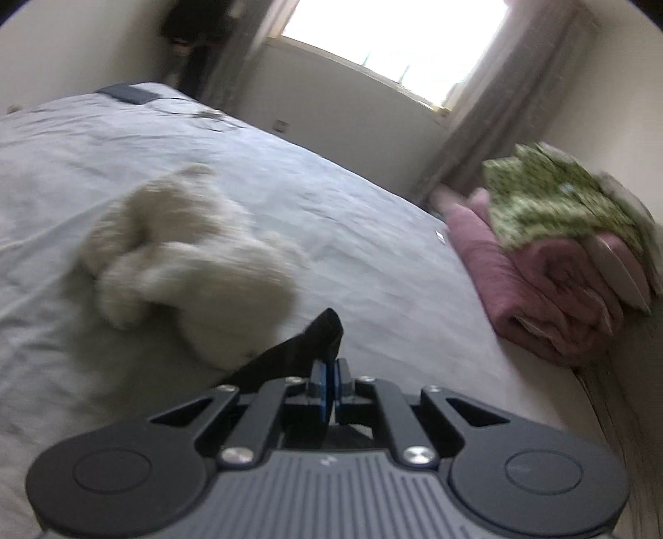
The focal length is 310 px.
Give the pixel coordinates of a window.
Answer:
(393, 42)

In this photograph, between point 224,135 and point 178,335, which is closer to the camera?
point 178,335

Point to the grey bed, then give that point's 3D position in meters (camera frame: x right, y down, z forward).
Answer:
(373, 215), at (0.130, -0.219, 0.863)

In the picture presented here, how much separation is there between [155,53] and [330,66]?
48.59 inches

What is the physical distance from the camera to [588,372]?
27.89 inches

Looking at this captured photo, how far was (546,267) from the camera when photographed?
632 millimetres

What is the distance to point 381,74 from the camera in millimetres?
1818

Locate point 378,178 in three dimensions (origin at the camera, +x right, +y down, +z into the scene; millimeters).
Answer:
(364, -808, 2099)

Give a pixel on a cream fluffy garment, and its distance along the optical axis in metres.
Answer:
(187,258), 0.250 metres

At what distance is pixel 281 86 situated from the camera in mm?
1820

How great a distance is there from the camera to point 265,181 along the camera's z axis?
0.706 m

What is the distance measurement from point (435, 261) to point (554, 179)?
1.606 feet

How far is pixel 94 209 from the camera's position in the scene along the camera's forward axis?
13.99 inches

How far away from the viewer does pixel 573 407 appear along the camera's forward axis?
568mm

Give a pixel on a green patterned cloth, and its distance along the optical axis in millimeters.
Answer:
[555, 194], 703 millimeters

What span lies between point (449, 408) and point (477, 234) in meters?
0.942

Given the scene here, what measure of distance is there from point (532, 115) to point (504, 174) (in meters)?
1.450

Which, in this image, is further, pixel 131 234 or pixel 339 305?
pixel 339 305

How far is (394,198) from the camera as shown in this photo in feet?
3.747

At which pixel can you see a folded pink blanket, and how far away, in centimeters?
(550,281), 63.6 centimeters

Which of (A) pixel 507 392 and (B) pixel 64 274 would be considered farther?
(A) pixel 507 392

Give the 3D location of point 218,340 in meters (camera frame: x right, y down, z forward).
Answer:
(-0.103, 0.046, 0.279)
